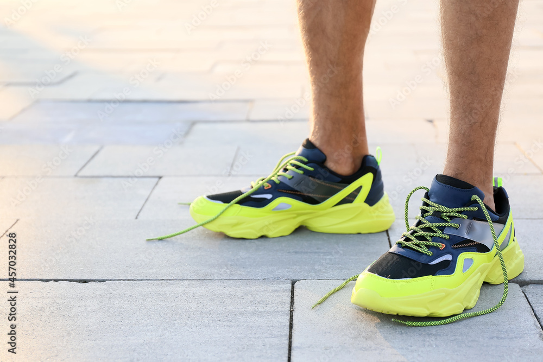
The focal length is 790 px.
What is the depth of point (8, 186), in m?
1.460
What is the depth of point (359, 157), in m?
1.217
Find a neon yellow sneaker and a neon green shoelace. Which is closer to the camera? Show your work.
Neon yellow sneaker: at (300, 199), depth ~ 120.8 cm
Neon green shoelace: at (428, 243), depth ~ 100.9 cm
Compare the depths: 100.9 < 120.8
Answer: neon green shoelace
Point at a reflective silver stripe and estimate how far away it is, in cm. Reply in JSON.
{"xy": [475, 230], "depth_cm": 101.8}
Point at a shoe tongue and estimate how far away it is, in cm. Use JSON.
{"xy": [452, 191], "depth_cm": 102.0}
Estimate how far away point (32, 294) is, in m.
1.068
